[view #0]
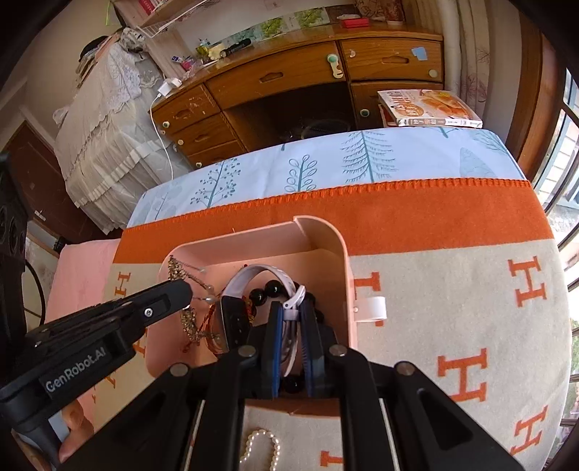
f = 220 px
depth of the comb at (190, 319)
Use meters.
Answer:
About 0.183m.
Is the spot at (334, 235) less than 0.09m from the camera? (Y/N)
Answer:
N.
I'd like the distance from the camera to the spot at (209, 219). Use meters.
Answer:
About 0.266m.
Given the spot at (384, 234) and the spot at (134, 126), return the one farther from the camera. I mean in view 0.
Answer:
The spot at (134, 126).
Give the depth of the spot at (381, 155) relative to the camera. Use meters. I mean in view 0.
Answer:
About 0.225m.
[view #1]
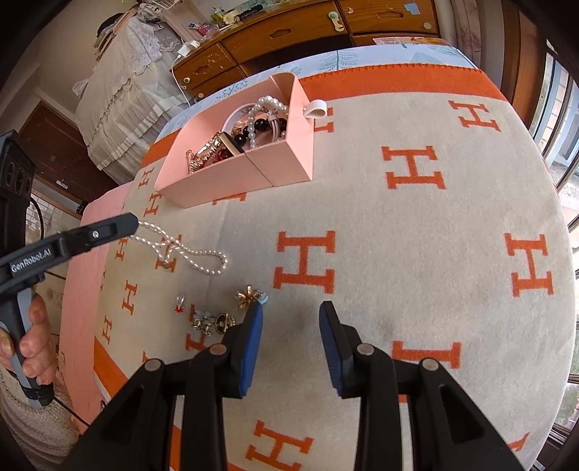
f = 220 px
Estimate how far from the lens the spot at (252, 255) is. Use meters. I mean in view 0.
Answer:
About 0.207m.
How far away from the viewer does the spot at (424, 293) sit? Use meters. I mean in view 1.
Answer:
About 0.116m.
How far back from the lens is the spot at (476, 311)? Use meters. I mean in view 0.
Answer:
About 0.123m.
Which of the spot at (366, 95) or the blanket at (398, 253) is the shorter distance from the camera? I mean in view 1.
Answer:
The blanket at (398, 253).
